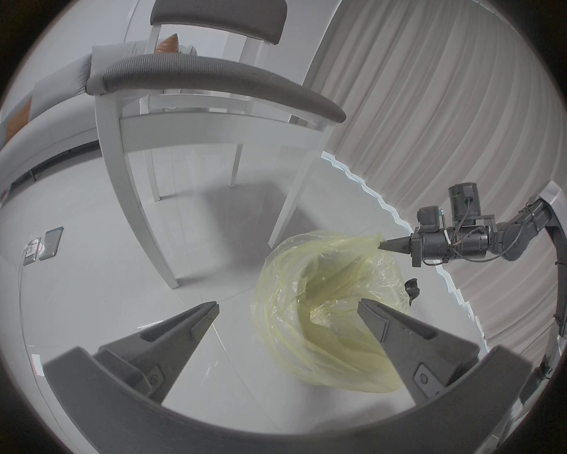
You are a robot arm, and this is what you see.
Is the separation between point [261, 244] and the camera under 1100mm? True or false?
true
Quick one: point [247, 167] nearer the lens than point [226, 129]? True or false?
false
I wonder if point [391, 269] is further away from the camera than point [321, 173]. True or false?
false
